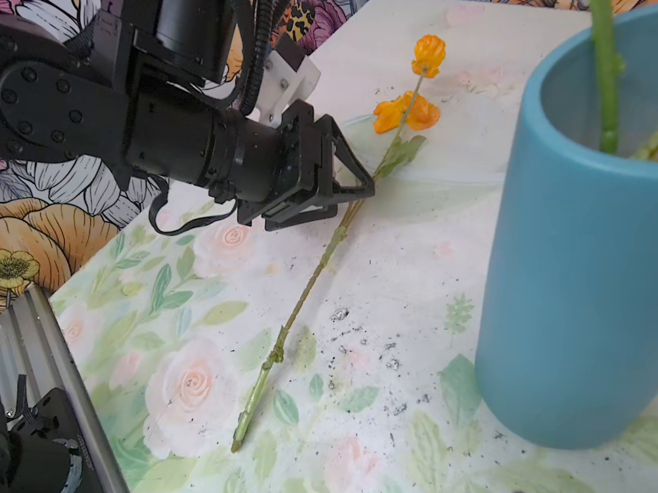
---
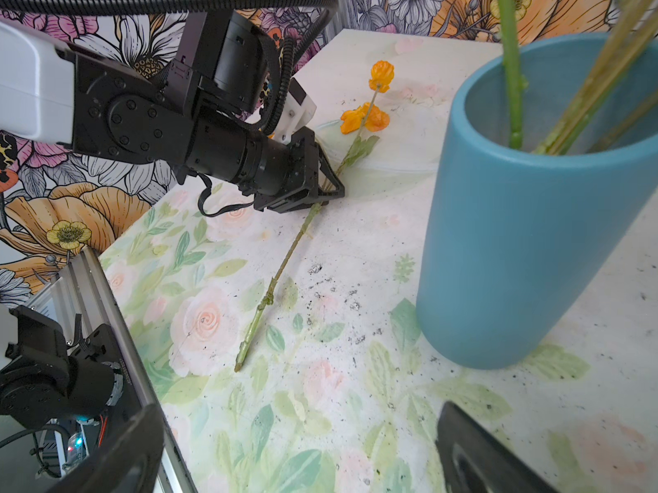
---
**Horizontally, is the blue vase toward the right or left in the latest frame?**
right

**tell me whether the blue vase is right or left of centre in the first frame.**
right

